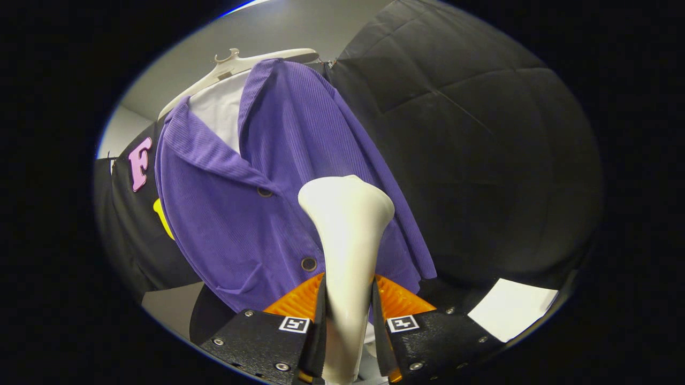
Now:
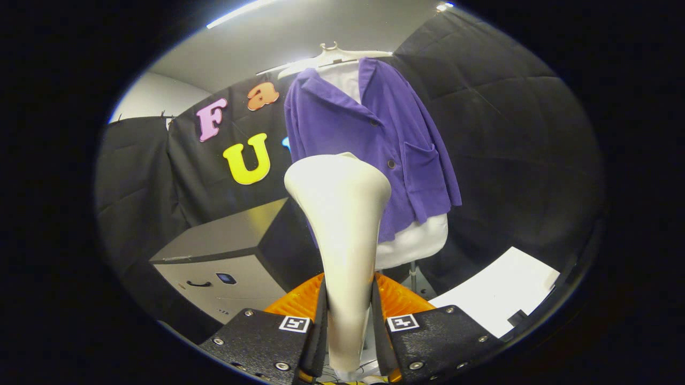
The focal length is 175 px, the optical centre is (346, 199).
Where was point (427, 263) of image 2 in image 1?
hidden
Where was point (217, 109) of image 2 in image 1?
[143, 151]
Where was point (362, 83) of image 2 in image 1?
[244, 108]
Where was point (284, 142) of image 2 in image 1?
hidden
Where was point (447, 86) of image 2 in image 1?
[402, 92]
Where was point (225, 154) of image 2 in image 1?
[154, 207]
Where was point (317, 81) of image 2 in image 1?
[179, 121]
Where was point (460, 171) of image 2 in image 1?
[427, 202]
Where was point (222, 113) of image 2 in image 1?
[148, 156]
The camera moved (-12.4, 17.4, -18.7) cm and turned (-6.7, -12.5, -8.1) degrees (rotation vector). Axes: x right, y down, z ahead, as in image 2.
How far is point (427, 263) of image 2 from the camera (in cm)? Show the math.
Same point in image 1: hidden, so can't triangulate
Depth ≈ 121.0 cm
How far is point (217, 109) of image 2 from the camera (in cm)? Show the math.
Same point in image 1: (143, 151)
Lens distortion: too large to triangulate
Depth ≈ 81.2 cm
